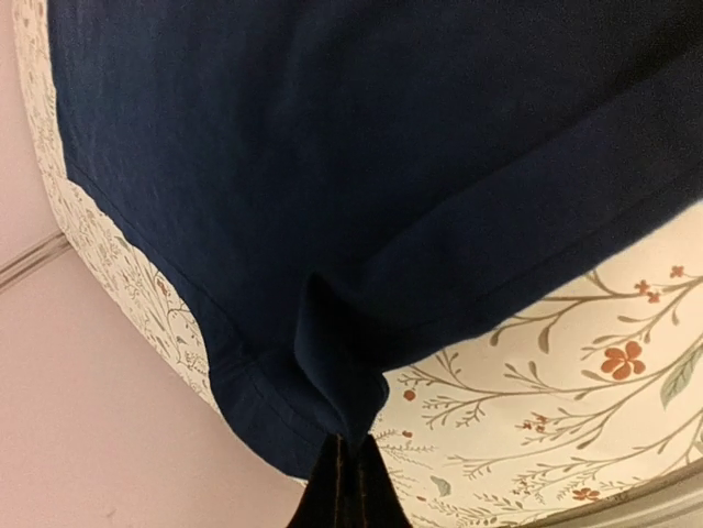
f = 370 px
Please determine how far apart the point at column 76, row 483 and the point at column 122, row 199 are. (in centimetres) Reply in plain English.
A string stretched from the point at column 76, row 483 to the point at column 122, row 199 would measure 38.8 cm.
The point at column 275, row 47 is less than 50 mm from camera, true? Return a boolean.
false
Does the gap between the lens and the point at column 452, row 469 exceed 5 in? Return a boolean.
true
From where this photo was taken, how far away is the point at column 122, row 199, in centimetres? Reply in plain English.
The depth of the point at column 122, row 199 is 24.4 cm.
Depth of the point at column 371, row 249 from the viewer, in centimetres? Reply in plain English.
The camera sees the point at column 371, row 249 at a depth of 12.8 cm.
